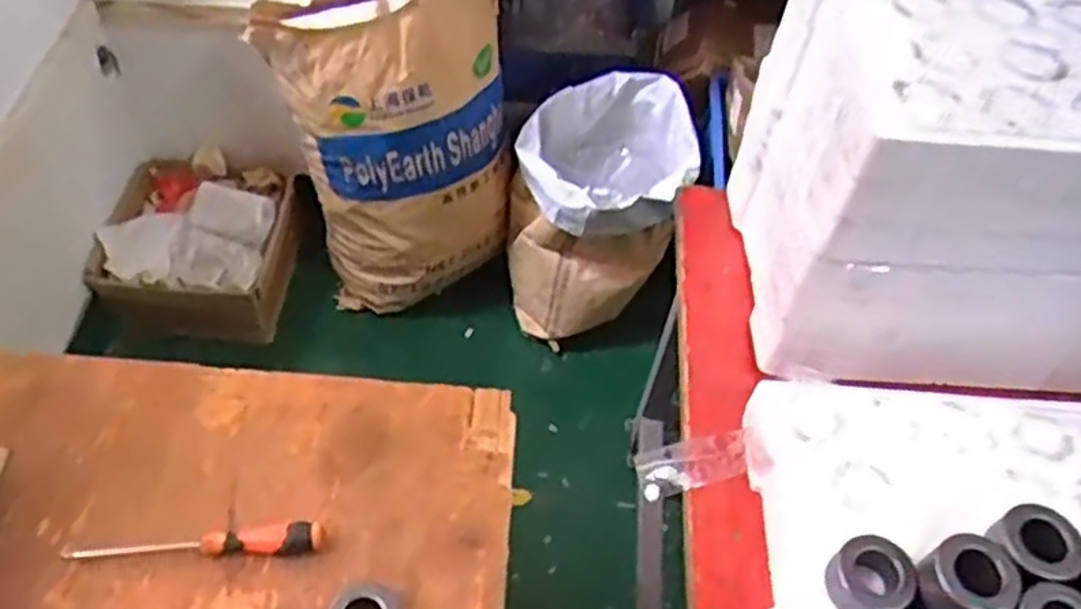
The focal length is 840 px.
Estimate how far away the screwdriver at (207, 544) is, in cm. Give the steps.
Edges: (63, 559), (324, 530)
True size across the line of sight ~ 23.5 cm
Apparent size = sqrt((324 - 63)**2 + (559 - 530)**2) = 263 px
Depth = focal length * true size / apparent size = 840 * 23.5 / 263 = 75.1 cm
